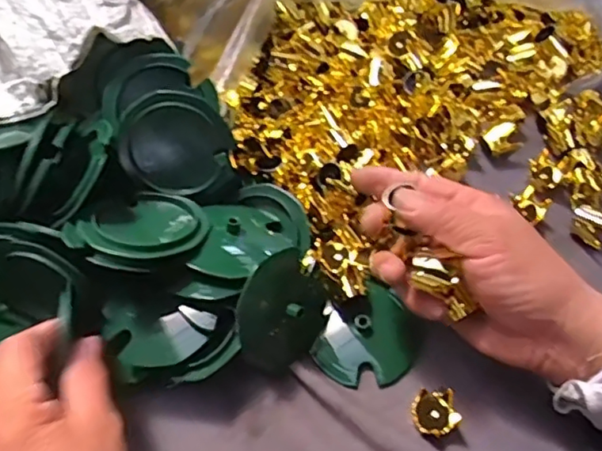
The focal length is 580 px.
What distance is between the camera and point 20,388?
0.28 meters

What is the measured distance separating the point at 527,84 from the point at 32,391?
42.9 cm

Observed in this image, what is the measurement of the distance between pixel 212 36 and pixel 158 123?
0.12 m

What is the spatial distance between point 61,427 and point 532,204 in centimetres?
34.4

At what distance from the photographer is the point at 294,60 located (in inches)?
18.56

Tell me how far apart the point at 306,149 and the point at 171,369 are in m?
0.19

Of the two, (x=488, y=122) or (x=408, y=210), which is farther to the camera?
(x=488, y=122)

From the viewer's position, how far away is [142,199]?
39.2 cm

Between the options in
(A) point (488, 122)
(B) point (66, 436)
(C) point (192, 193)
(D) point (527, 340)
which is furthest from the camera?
(A) point (488, 122)

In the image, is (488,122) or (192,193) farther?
(488,122)

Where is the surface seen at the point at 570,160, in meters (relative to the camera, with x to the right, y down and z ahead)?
(0.208, -0.050, 0.441)

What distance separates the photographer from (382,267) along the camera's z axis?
13.21 inches

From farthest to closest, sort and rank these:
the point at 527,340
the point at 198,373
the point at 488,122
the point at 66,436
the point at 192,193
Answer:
the point at 488,122 > the point at 192,193 > the point at 198,373 > the point at 527,340 > the point at 66,436

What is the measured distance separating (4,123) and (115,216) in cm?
10.6

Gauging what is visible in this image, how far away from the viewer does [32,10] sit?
1.328ft

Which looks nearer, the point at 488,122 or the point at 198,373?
the point at 198,373

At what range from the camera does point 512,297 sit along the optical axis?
297 millimetres

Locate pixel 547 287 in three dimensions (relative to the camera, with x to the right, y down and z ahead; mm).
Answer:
(128, 32, 297)

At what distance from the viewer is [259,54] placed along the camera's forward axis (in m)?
0.47

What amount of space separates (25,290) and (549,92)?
43.5cm

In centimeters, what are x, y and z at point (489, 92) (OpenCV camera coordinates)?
(15.7, -11.1, 47.9)

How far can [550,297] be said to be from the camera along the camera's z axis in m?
0.30

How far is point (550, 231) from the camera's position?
1.401 ft
